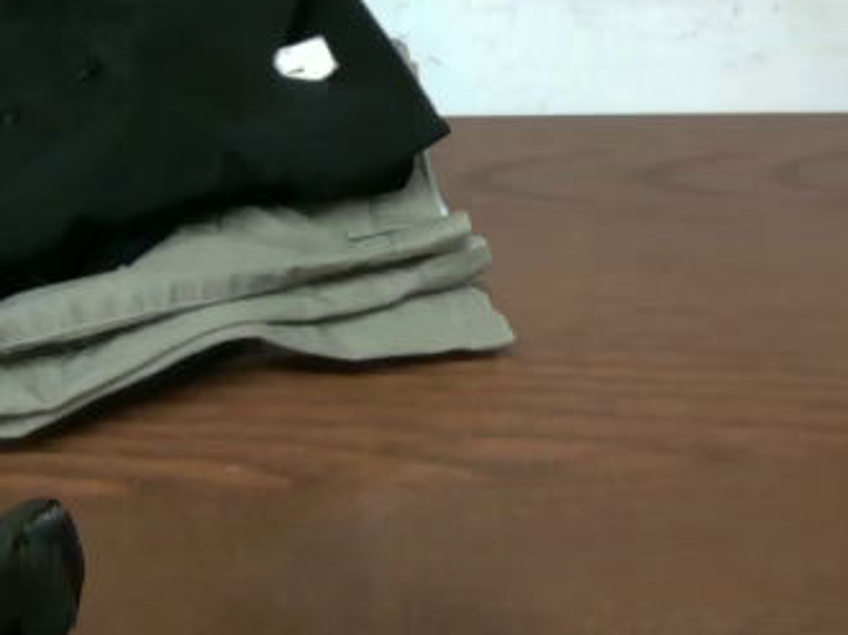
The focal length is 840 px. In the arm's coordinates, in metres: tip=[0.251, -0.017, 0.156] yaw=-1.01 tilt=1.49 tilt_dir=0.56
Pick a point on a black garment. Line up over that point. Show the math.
Black garment: pixel (93, 113)
Going straight down, the gripper lands: below the image
Error right in the image: about -0.153 m
Error up in the image: about 0.249 m
Image right, in the arm's axes = (cos(yaw), sin(yaw)) = (cos(-1.01), sin(-1.01)) = (0.532, -0.847)
Image up, in the arm's axes = (-sin(yaw), cos(yaw)) = (0.847, 0.532)
Move = error right * image right + error up * image up = -0.153 * (0.532, -0.847) + 0.249 * (0.847, 0.532) = (0.130, 0.262) m
New position = tip + move = (0.251, -0.017) + (0.130, 0.262) = (0.381, 0.245) m
Length of the move = sqrt(0.130^2 + 0.262^2) = 0.292 m
Lined up already (within 0.02 m)? 0.292 >= 0.02, so no
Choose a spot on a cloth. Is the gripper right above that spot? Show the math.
Cloth: pixel (344, 280)
Going straight down, the gripper lands: below the image
Error right in the image: about -0.052 m
Error up in the image: about 0.236 m
Image right, in the arm's axes = (cos(yaw), sin(yaw)) = (cos(-1.01), sin(-1.01)) = (0.532, -0.847)
Image up, in the arm's axes = (-sin(yaw), cos(yaw)) = (0.847, 0.532)
Move = error right * image right + error up * image up = -0.052 * (0.532, -0.847) + 0.236 * (0.847, 0.532) = (0.172, 0.170) m
New position = tip + move = (0.251, -0.017) + (0.172, 0.170) = (0.423, 0.153) m
Length of the move = sqrt(0.172^2 + 0.170^2) = 0.242 m
Lined up (within 0.02 m)? 0.242 >= 0.02, so no
